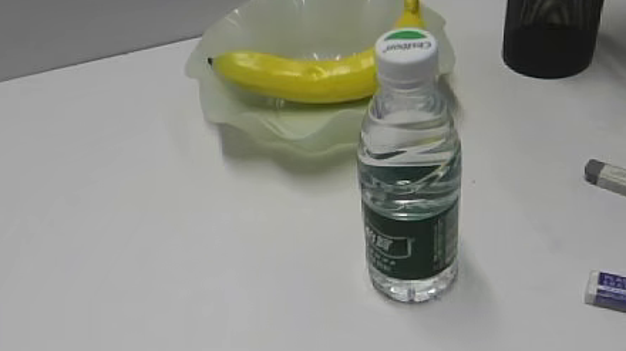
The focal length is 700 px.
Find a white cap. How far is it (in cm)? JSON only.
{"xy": [406, 51], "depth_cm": 32.8}
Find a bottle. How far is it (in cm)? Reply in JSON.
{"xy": [410, 159], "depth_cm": 35.0}
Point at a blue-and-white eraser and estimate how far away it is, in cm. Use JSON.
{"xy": [609, 290], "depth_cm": 42.0}
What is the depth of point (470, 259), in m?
0.461
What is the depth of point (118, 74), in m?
0.659
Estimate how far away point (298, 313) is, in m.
0.444
